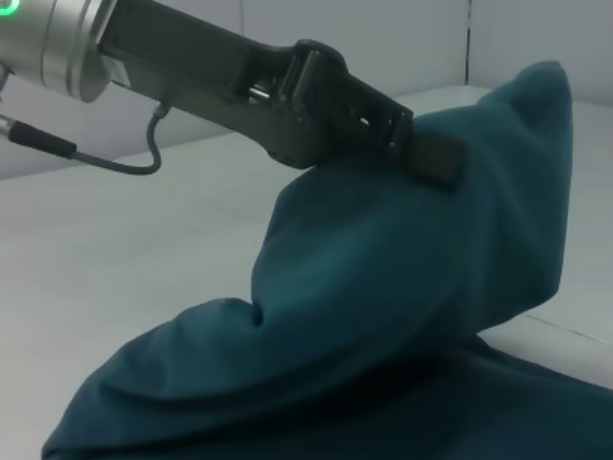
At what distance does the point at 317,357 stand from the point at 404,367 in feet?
0.371

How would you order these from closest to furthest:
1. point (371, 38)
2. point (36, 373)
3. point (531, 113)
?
point (531, 113), point (36, 373), point (371, 38)

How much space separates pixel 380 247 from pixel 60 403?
0.204 meters

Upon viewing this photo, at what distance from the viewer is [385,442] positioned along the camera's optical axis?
452 mm

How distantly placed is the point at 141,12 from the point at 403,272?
164mm

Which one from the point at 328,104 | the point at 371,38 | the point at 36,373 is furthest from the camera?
the point at 371,38

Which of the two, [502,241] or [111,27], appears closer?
[111,27]

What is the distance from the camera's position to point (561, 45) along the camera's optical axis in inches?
48.23

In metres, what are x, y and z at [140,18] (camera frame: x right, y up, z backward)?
(-0.071, 0.090, -0.390)

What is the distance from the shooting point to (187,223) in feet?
2.593

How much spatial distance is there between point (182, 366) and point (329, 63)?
0.159m

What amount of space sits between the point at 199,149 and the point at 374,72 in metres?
0.332

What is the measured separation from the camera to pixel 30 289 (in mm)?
655

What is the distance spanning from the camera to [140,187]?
0.900 metres

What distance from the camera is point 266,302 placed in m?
0.418

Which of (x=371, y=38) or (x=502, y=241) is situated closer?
(x=502, y=241)

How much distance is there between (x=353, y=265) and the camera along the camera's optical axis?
0.414 m

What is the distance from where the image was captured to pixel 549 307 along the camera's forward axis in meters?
0.601

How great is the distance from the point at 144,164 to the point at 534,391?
1.927 ft

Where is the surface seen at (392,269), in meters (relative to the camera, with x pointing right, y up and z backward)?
(0.040, -0.018, -0.420)

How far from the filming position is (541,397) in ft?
1.589

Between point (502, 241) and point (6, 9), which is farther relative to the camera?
point (502, 241)

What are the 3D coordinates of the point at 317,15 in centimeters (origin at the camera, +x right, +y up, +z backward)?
(1.4, 27.5, -116.5)
